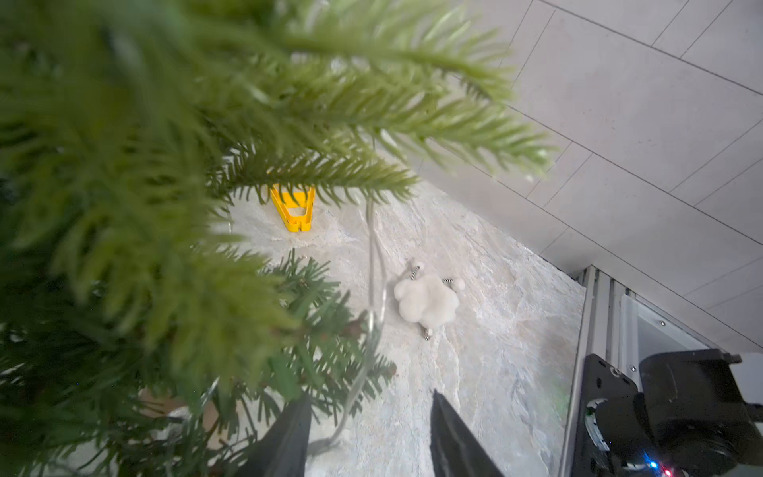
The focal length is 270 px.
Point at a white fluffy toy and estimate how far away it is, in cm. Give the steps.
Position in the image: (427, 299)
Edge pixels: (406, 278), (454, 318)
Span in pixels = √((454 − 406)² + (318 − 278)²) = 62 px
True span ≈ 8.4 cm
Depth = focal length × true span ÷ span in pixels = 270 × 8.4 ÷ 62 = 36.6 cm
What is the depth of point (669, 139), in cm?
39.7
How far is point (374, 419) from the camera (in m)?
0.292
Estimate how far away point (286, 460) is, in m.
0.067
